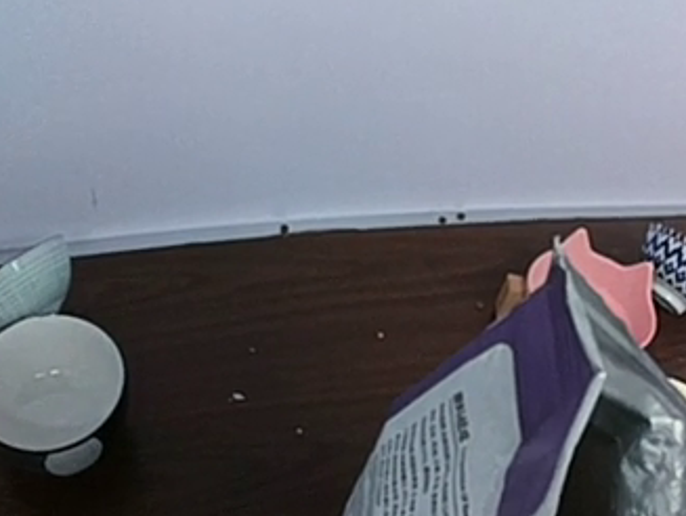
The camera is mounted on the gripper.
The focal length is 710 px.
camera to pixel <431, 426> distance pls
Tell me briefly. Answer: The distance from the camera to pixel <431, 426> is 25.6 centimeters.
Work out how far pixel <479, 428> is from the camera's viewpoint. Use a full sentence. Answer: In this image, the depth of pixel <479, 428> is roughly 22.6 centimeters.
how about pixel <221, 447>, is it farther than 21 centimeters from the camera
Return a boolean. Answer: True
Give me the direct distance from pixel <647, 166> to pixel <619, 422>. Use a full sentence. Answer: The real-world distance between pixel <647, 166> and pixel <619, 422> is approximately 68.8 centimeters.
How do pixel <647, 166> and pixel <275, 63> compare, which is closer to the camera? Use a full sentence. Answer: Of the two, pixel <647, 166> and pixel <275, 63>, the one nearest the camera is pixel <275, 63>.
